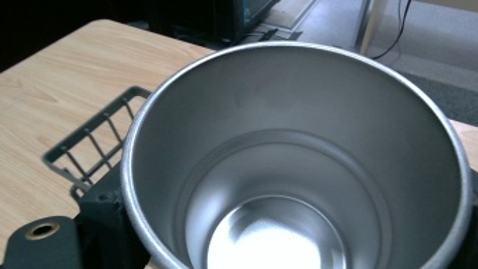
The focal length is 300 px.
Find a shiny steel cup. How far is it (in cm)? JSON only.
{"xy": [296, 170], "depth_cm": 12.2}
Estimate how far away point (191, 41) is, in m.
1.658
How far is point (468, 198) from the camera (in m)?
0.065
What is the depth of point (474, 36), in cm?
176.6
